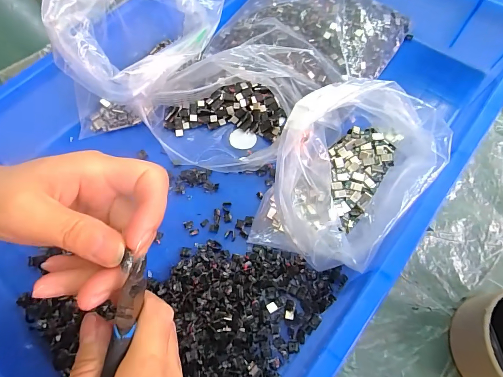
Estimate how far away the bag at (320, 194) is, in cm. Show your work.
Opposite edges: (391, 81), (317, 270)
Physical size ≈ 17.7 cm
Size in the image = sqrt((391 - 317)^2 + (270 - 81)^2) = 203 px
Focal length ≈ 330 px
Depth = focal length * physical size / size in the image = 330 * 17.7 / 203 = 28.8 cm
